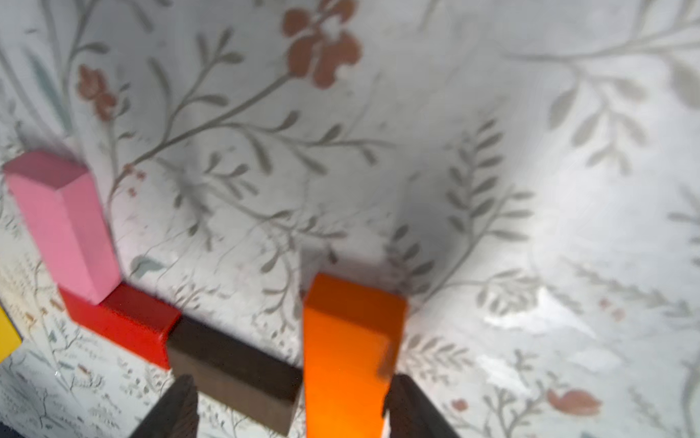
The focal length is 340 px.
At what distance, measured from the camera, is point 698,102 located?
0.066 m

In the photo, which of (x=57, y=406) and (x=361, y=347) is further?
(x=57, y=406)

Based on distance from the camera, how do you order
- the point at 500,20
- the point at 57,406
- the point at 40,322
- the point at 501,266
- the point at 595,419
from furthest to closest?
the point at 57,406
the point at 40,322
the point at 595,419
the point at 501,266
the point at 500,20

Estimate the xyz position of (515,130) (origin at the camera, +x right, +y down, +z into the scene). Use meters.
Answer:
(0.033, -0.017, 0.075)

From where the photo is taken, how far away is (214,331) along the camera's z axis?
151mm

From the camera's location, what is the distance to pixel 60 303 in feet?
0.634

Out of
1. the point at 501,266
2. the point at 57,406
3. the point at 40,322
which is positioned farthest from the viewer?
the point at 57,406

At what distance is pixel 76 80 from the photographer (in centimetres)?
9.5

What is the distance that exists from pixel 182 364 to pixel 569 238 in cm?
15.0

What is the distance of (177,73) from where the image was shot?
0.086 metres

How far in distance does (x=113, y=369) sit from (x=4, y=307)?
0.104 meters

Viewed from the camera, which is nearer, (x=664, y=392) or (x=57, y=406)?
(x=664, y=392)

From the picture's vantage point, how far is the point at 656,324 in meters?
0.093

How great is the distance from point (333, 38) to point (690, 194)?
74mm

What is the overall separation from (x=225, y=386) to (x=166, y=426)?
0.269 ft

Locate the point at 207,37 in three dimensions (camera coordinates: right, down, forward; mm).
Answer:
(-36, -42, 79)

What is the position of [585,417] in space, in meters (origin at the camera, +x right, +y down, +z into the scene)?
(0.068, 0.054, 0.118)

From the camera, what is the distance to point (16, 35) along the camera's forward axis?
9.1 centimetres

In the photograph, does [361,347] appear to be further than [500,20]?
Yes

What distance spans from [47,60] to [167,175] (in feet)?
0.165

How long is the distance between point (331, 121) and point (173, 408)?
72mm

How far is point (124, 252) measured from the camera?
0.462ft

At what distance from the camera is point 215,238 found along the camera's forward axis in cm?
11.9
